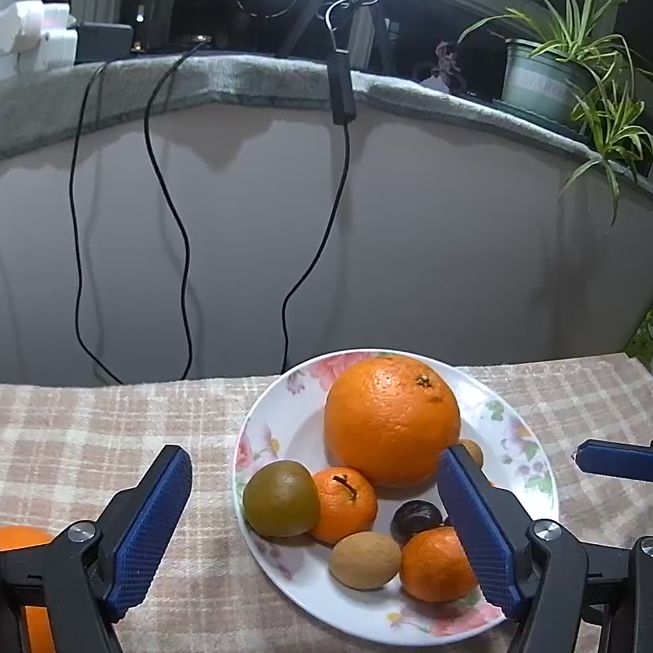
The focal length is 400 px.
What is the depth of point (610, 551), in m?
0.062
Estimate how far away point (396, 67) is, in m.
0.354
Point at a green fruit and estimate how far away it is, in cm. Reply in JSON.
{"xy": [281, 500], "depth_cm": 14.6}
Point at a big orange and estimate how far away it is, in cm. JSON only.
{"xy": [392, 415], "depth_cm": 18.0}
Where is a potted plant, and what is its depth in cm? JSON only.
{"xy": [558, 67], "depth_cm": 33.9}
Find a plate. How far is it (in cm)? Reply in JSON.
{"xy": [284, 421], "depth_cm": 21.1}
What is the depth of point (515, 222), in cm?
42.7
